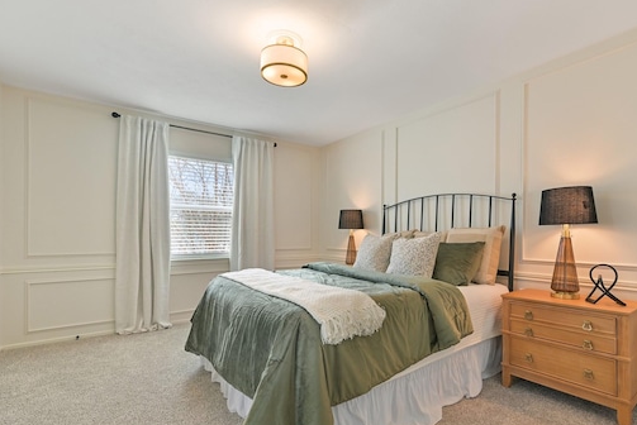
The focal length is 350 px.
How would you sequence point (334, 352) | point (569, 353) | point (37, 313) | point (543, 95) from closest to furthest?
point (334, 352), point (569, 353), point (543, 95), point (37, 313)

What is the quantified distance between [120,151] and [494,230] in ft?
12.6

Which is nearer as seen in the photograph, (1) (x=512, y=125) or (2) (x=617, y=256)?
(2) (x=617, y=256)

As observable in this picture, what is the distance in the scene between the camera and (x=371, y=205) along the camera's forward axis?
14.5 feet

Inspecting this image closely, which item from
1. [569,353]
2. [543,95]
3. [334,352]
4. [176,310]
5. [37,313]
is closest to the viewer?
[334,352]

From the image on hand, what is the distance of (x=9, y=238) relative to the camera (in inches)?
137

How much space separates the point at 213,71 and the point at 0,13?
4.23 feet

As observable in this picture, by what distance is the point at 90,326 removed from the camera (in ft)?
12.4

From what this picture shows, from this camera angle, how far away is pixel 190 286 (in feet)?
14.3

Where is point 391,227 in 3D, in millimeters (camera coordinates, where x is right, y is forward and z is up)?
(879, 4094, -178)

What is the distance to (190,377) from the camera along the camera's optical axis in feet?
8.80

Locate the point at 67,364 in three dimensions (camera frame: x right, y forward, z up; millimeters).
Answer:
(-2059, 2985, -1267)

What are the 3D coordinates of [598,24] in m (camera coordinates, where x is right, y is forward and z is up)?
(1.79, 2.19, 1.20)

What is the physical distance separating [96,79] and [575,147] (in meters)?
3.97

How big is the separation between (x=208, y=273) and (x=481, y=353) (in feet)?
10.7

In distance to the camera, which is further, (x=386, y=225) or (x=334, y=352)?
(x=386, y=225)

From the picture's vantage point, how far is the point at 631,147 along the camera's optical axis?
222 cm

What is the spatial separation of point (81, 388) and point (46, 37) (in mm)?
2483

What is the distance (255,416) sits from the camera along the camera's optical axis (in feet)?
4.91

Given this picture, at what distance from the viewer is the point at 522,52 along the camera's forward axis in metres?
2.54

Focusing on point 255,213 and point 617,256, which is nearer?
point 617,256

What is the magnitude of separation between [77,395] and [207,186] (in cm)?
264

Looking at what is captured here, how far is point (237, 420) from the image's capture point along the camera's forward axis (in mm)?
2055
